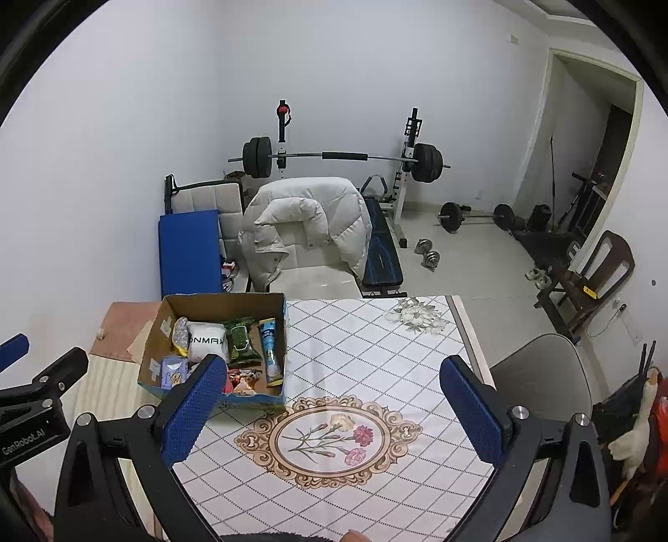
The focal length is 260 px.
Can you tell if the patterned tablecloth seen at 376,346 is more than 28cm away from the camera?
yep
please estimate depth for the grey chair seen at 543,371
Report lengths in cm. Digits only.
54.9
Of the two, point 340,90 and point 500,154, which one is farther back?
point 500,154
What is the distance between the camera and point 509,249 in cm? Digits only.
221.9
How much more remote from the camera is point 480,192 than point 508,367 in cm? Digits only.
169.5
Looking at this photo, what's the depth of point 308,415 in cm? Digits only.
50.9
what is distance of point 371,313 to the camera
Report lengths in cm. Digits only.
71.2
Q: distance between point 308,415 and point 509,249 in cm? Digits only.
263.8
